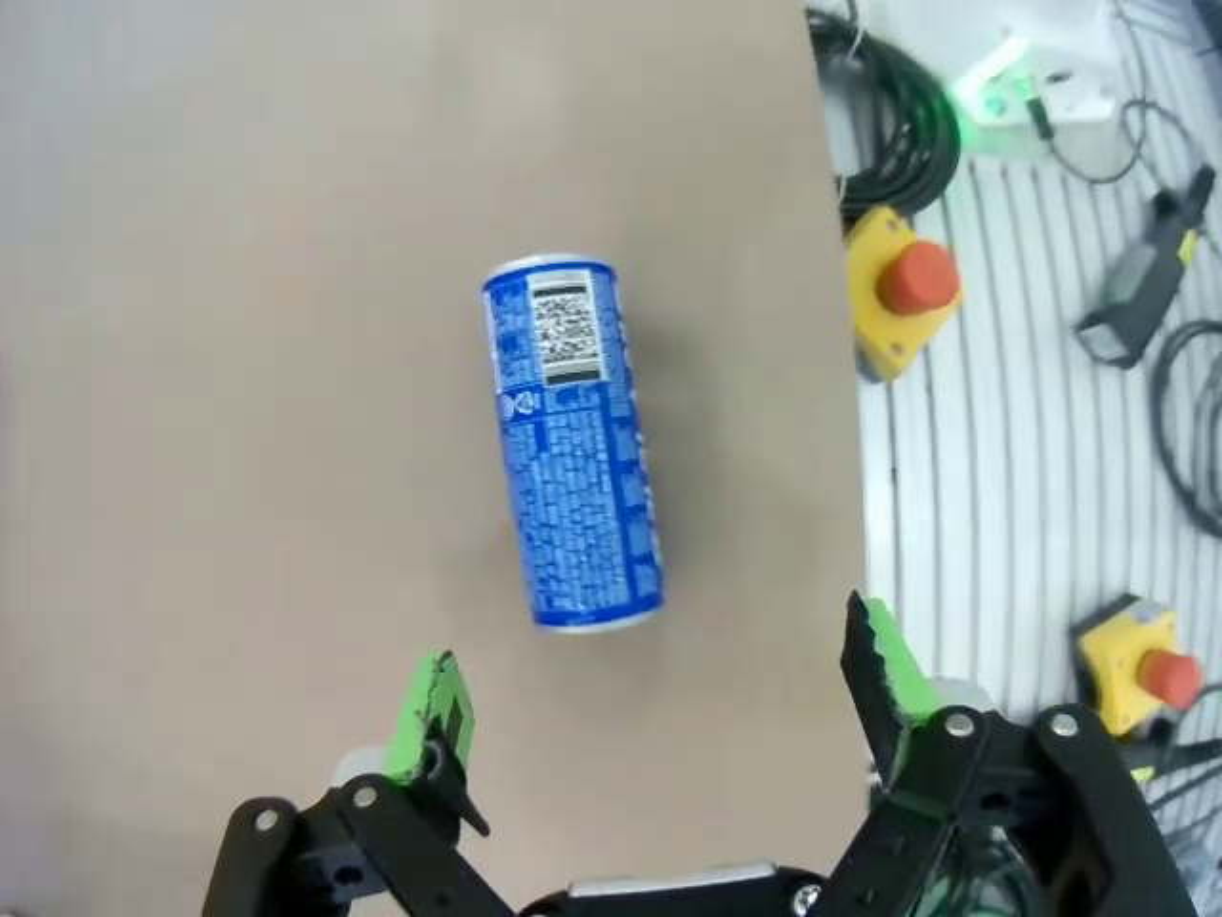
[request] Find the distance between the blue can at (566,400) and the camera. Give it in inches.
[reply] The camera is 9.2 inches from the blue can at (566,400).
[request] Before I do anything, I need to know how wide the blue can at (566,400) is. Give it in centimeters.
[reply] 4.9 centimeters wide.
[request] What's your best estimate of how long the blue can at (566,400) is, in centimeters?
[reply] It's about 13.1 centimeters long.
